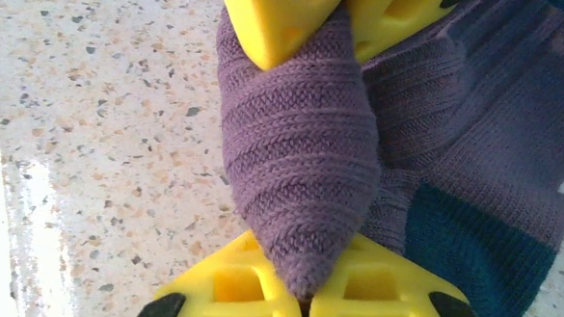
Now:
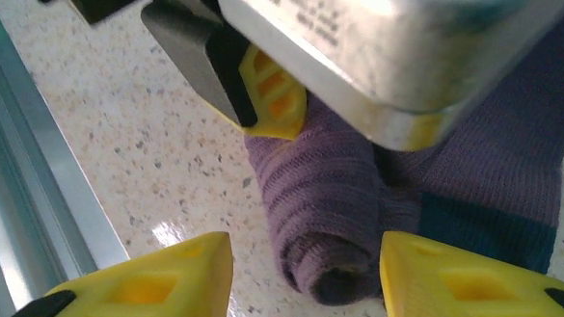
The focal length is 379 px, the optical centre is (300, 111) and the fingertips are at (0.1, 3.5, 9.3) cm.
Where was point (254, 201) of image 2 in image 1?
[193, 135]
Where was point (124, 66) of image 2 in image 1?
out of view
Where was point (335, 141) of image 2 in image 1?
[341, 85]
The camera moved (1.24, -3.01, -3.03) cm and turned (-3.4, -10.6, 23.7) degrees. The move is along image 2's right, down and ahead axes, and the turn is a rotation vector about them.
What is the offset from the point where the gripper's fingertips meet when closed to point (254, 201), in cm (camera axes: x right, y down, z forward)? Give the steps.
In image 1: (193, 135)
Lens distortion: small
With the camera's turn undone = (193, 135) rotated by (3.4, 10.6, -23.7) degrees = (277, 138)
Disparity in y = 138 - 201 = -63 px
Pixels from centre = 138 - 111 = 27 px
Depth = (focal length * move down - pixels from centre * move ahead) / disparity = (379 * (-3.01) - 27 * (-3.03)) / (-63) = (-1140.79 - (-81.81)) / (-63) = -1058.98 / (-63) = 16.8 cm
Right of the camera = (x - centre x) * depth / focal length = (254 - 300) * 16.8 / 379 = -2.0 cm
Down from the camera = (y - centre y) * depth / focal length = (201 - 111) * 16.8 / 379 = 4.0 cm
Offset = (right, down, depth) - fingertips = (-2.0, 4.0, 16.8) - (0.1, 3.5, 9.3) = (-2.1, 0.5, 7.5) cm
Between the fingers? no
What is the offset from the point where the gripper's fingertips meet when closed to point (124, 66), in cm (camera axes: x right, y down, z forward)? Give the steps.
In image 1: out of view, so can't triangulate
Estimated depth: about 21.6 cm
Right of the camera = (x - centre x) * depth / focal length = (124 - 300) * 21.6 / 379 = -10.0 cm
Down from the camera = (y - centre y) * depth / focal length = (66 - 111) * 21.6 / 379 = -2.6 cm
Offset = (right, down, depth) - fingertips = (-10.0, -2.6, 21.6) - (0.1, 3.5, 9.3) = (-10.1, -6.1, 12.3) cm
Between the fingers? no
